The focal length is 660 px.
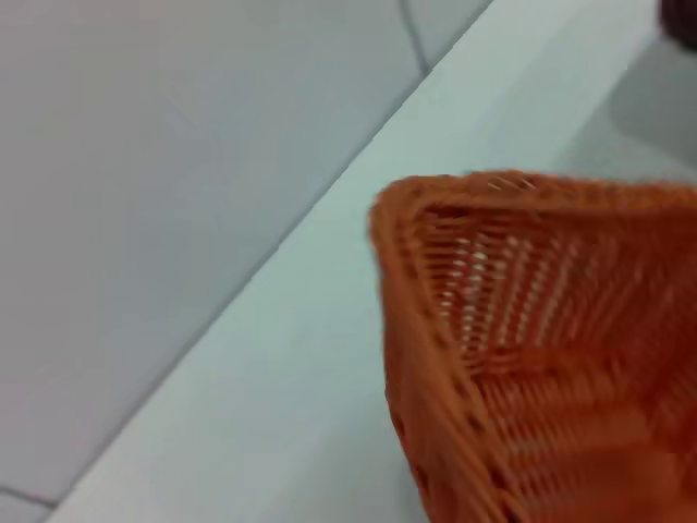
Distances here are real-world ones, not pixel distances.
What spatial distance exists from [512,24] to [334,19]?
146mm

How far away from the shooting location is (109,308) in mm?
395

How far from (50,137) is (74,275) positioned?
0.080 metres

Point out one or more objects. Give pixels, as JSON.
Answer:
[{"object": "orange basket", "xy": [523, 360]}]

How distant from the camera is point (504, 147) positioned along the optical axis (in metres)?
0.432

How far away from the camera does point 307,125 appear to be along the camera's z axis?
43.7 centimetres

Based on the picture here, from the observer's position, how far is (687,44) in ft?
1.024

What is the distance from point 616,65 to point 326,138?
0.635 ft

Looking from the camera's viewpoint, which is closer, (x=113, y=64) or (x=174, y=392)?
(x=113, y=64)

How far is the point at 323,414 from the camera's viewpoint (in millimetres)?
386

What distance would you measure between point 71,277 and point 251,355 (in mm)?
118

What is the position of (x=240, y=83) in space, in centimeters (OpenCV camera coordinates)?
(-5.9, -10.5, 38.7)

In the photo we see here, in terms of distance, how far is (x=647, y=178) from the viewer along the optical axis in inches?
15.09

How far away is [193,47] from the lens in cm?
35.9

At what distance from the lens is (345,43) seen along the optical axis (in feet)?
1.411

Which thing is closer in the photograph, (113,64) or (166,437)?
(113,64)

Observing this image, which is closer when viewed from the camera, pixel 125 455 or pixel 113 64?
pixel 113 64

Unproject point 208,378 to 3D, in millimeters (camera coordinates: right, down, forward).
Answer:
(-86, 74, 430)
